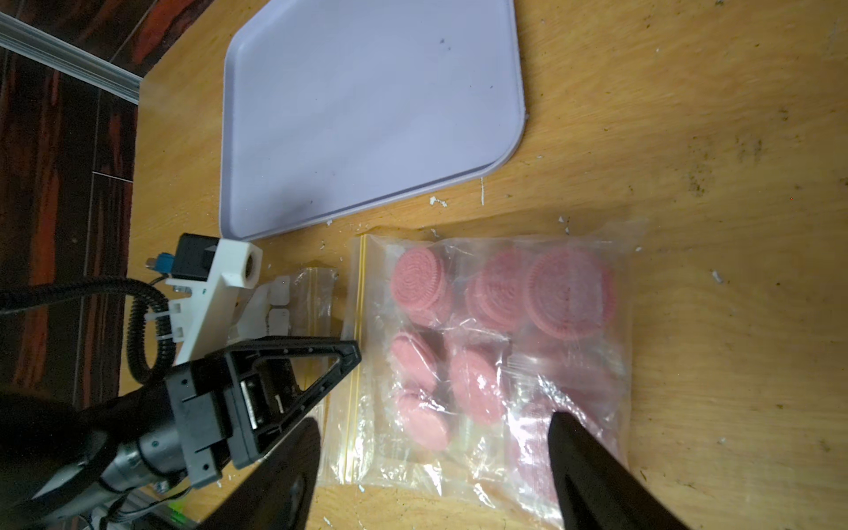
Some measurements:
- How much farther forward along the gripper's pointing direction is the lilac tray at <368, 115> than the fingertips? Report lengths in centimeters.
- 23.8 centimeters
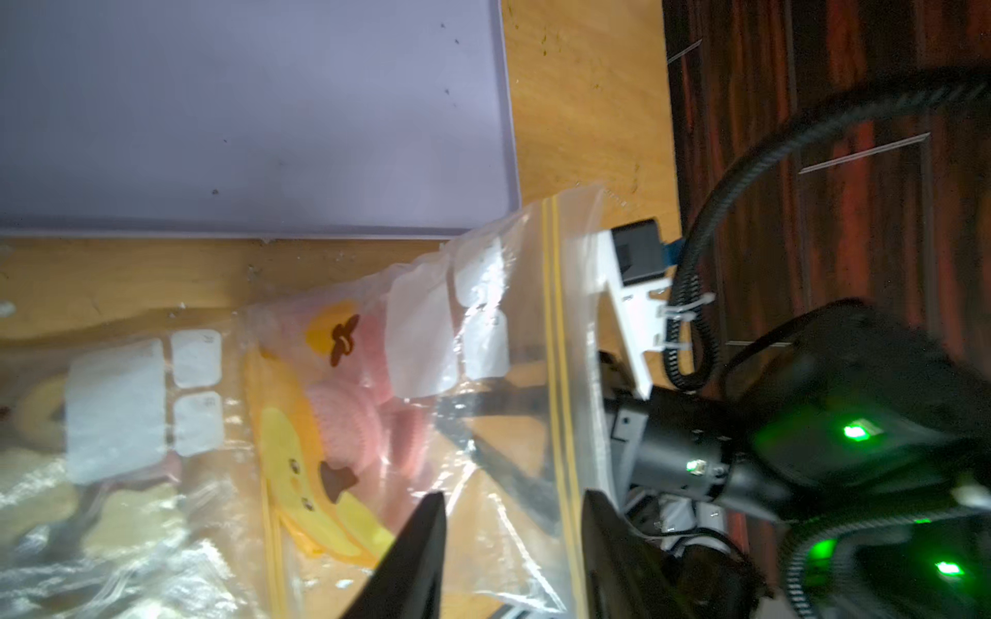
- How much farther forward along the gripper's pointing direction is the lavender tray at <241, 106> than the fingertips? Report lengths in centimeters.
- 17.1 centimeters
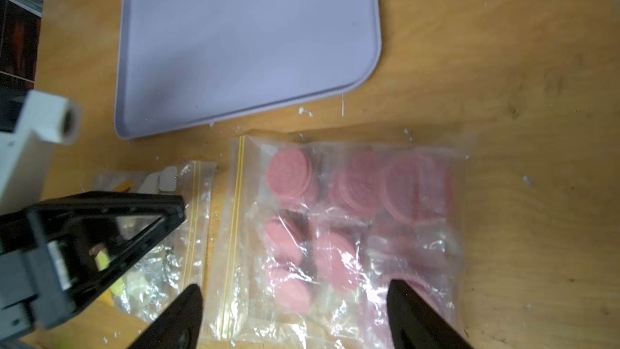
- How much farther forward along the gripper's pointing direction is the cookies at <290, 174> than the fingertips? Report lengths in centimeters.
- 11.0 centimeters
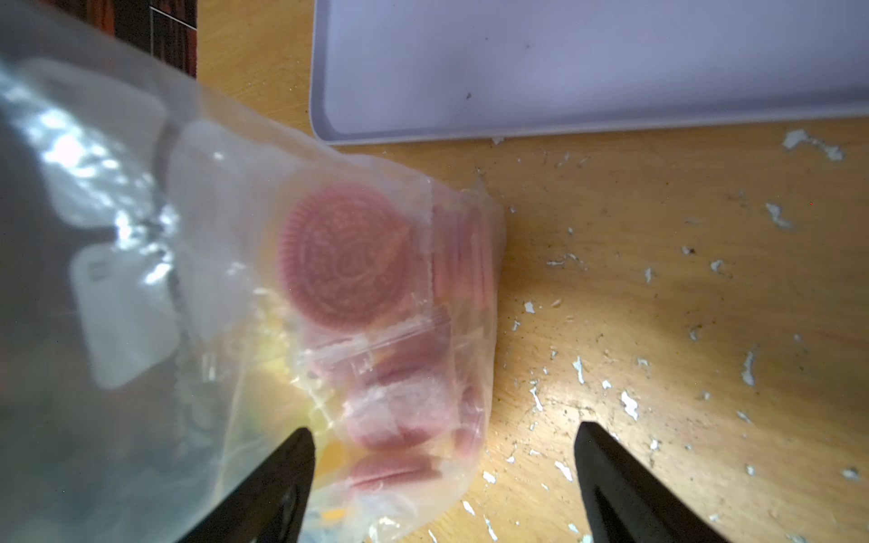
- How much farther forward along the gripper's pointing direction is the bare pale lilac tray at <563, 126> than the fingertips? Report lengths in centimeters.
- 10.1 centimeters
